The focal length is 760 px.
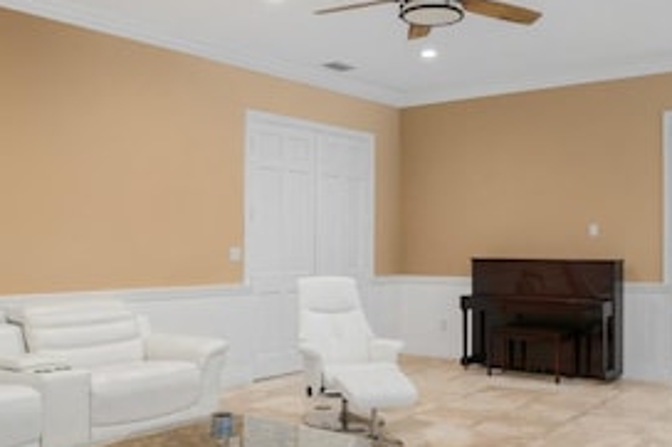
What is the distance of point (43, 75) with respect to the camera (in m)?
5.22

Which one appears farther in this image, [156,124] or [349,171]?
[349,171]

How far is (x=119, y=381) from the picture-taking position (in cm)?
437

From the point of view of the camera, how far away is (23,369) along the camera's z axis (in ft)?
13.8

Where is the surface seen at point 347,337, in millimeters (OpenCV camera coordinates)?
(78, 805, 5348)

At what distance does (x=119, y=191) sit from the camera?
223 inches

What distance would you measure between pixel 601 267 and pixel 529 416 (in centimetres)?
195

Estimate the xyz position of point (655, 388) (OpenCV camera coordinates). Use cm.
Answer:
(269, 140, 641)

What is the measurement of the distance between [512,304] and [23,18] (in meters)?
4.63

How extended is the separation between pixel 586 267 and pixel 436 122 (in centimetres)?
234

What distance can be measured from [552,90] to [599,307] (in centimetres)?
220

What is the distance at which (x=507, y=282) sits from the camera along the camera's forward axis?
7185mm

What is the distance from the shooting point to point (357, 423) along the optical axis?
4.96 m

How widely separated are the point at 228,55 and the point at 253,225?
1474 mm

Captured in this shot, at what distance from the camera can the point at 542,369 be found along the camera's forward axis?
692 cm

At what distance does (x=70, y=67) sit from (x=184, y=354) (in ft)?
7.13

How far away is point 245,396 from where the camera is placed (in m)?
6.01

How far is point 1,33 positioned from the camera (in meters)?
5.01

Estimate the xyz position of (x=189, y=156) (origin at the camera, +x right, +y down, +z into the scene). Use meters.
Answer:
(-1.19, -0.53, 6.18)

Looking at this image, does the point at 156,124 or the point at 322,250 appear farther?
the point at 322,250
